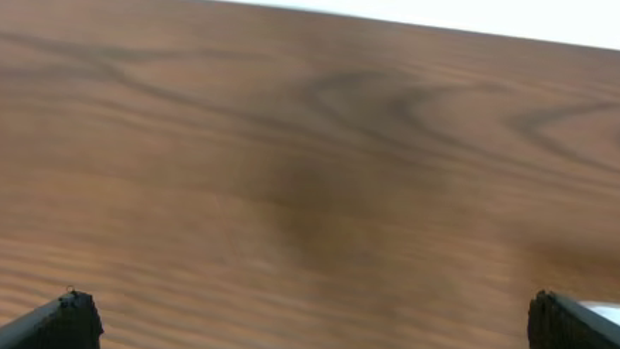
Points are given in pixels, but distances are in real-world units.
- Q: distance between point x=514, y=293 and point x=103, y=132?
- 36.1 centimeters
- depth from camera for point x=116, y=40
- 43.9 centimeters
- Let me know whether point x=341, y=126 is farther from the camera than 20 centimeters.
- Yes
